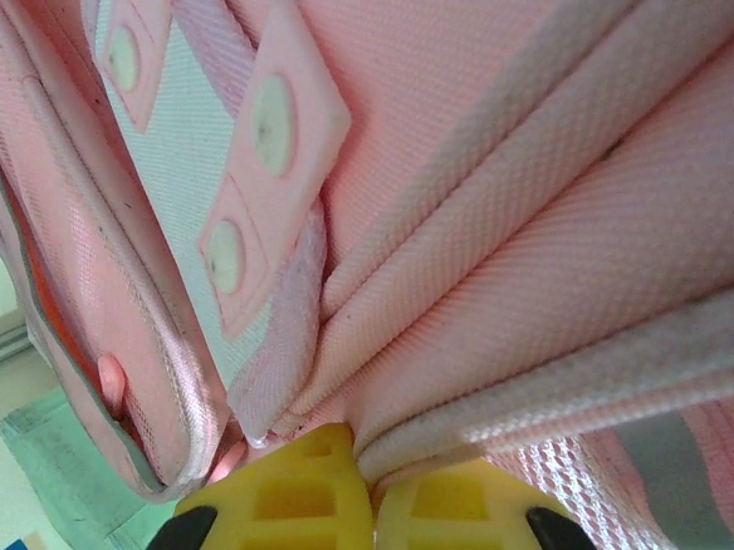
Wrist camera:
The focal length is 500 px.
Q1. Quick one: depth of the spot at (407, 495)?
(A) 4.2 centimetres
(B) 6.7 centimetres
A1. B

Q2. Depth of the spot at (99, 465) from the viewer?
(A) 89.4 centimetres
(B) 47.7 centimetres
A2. B

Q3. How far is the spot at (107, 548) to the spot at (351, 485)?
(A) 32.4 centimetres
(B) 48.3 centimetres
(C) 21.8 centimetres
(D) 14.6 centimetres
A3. B

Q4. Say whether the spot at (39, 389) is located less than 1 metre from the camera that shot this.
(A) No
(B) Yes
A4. B

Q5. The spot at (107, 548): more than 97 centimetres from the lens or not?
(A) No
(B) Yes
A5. A

